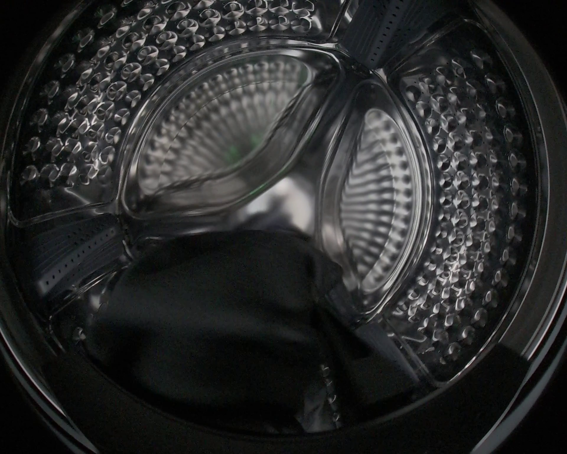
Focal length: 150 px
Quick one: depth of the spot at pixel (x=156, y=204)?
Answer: 6.9 inches from the camera.
